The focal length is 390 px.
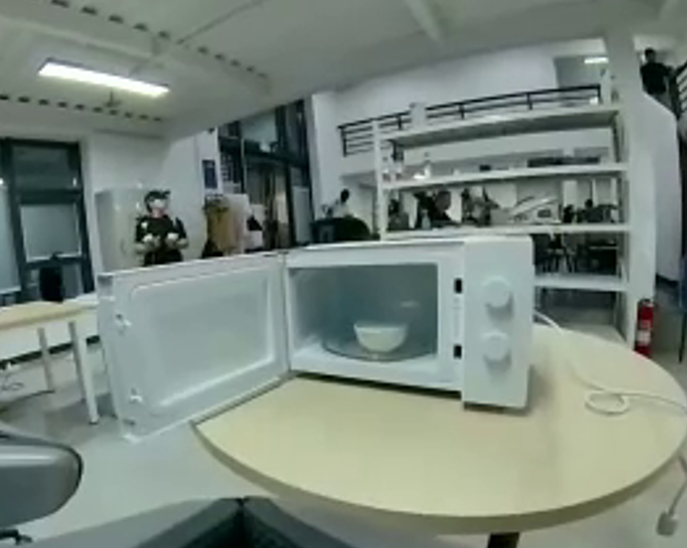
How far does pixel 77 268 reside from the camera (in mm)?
4223

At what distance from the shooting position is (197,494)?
4.743 ft

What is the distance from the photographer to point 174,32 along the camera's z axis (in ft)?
9.442

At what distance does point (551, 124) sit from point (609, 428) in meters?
3.173

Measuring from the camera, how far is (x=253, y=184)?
5.412 metres

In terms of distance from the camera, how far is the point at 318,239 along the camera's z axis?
72.12 inches

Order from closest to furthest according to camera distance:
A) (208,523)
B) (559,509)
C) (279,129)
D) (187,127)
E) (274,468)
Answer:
(208,523) < (559,509) < (274,468) < (187,127) < (279,129)

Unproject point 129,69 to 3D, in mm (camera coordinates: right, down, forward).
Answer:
(-1911, -1991, 3179)

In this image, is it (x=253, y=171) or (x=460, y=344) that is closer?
(x=460, y=344)

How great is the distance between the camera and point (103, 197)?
4.094 m

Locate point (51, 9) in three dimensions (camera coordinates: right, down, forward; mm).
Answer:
(-1881, -1908, 1995)

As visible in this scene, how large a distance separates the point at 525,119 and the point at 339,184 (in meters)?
3.223

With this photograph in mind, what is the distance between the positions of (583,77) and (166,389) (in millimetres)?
5696

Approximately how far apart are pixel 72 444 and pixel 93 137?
390.9 centimetres

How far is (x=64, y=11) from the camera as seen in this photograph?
6.841ft

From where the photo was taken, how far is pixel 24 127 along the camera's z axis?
336.6cm

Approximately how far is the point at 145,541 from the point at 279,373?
70.2cm

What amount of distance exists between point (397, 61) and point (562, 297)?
2892mm

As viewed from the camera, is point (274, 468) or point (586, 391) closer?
point (274, 468)

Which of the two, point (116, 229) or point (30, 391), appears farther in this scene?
point (116, 229)

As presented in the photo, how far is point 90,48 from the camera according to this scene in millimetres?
2702

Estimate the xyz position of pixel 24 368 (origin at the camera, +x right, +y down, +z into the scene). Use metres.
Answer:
(-3.064, 0.904, 2.996)

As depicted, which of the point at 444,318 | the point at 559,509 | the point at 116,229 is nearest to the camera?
the point at 559,509
